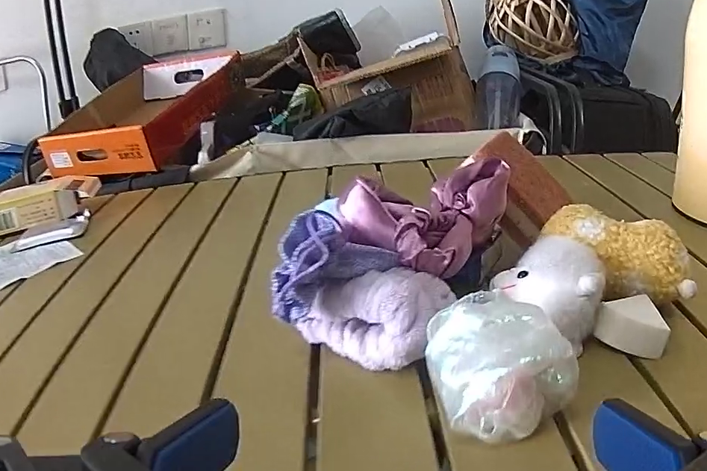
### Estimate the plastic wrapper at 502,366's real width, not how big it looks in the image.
62 millimetres

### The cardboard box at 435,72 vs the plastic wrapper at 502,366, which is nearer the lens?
the plastic wrapper

